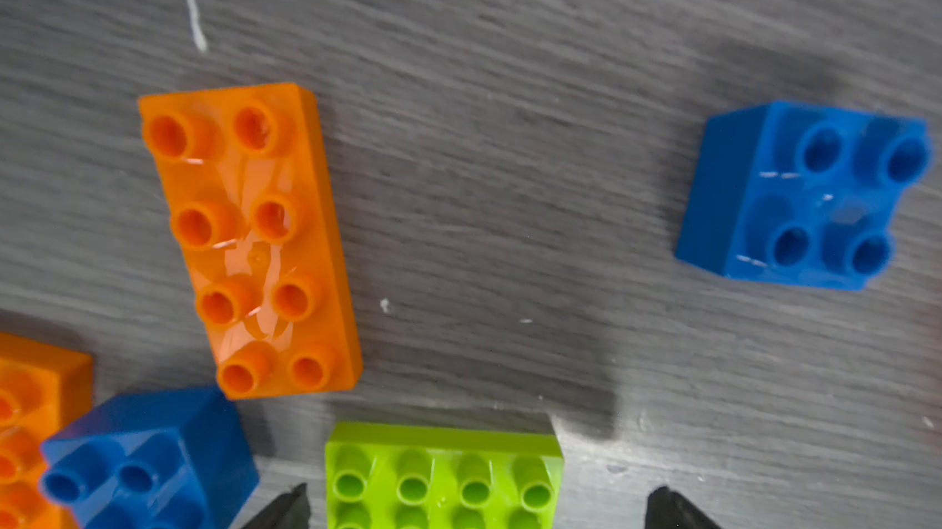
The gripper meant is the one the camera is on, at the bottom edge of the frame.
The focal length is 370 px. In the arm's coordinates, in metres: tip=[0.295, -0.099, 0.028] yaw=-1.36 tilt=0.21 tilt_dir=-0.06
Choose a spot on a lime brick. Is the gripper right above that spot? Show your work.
Lime brick: at (459, 489)
Spot straight below the gripper: (470, 511)
Offset right in the picture ≈ -0.004 m
Offset up in the picture ≈ 0.007 m
Picture right, in the arm's axes = (cos(yaw), sin(yaw)) = (cos(-1.36), sin(-1.36)) = (0.209, -0.978)
Picture up, in the arm's axes = (-sin(yaw), cos(yaw)) = (0.978, 0.209)
Move = offset right × picture right + offset up × picture up = -0.004 × (0.209, -0.978) + 0.007 × (0.978, 0.209) = (0.006, 0.005) m
Goal = tip + move = (0.295, -0.099) + (0.006, 0.005) = (0.301, -0.094) m
Length of the move = √(0.006² + 0.005²) = 0.008 m
Lined up (within 0.02 m)? 0.008 < 0.02, so yes
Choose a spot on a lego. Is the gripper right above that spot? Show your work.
Lego: at (804, 173)
Spot straight below the gripper: (470, 511)
Offset right in the picture ≈ 0.060 m
Offset up in the picture ≈ 0.077 m
Picture right, in the arm's axes = (cos(yaw), sin(yaw)) = (cos(-1.36), sin(-1.36)) = (0.209, -0.978)
Picture up, in the arm's axes = (-sin(yaw), cos(yaw)) = (0.978, 0.209)
Move = offset right × picture right + offset up × picture up = 0.060 × (0.209, -0.978) + 0.077 × (0.978, 0.209) = (0.088, -0.043) m
Goal = tip + move = (0.295, -0.099) + (0.088, -0.043) = (0.383, -0.142) m
Length of the move = √(0.088² + (-0.043)²) = 0.098 m
Lined up (within 0.02 m)? 0.098 ≥ 0.02, so no
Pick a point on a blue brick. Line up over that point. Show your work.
Blue brick: at (152, 476)
Spot straight below the gripper: (470, 511)
Offset right in the picture ≈ -0.068 m
Offset up in the picture ≈ 0.021 m
Picture right, in the arm's axes = (cos(yaw), sin(yaw)) = (cos(-1.36), sin(-1.36)) = (0.209, -0.978)
Picture up, in the arm's axes = (-sin(yaw), cos(yaw)) = (0.978, 0.209)
Move = offset right × picture right + offset up × picture up = -0.068 × (0.209, -0.978) + 0.021 × (0.978, 0.209) = (0.006, 0.071) m
Goal = tip + move = (0.295, -0.099) + (0.006, 0.071) = (0.301, -0.028) m
Length of the move = √(0.006² + 0.071²) = 0.071 m
Lined up before moving (within 0.02 m)? 0.071 ≥ 0.02, so no
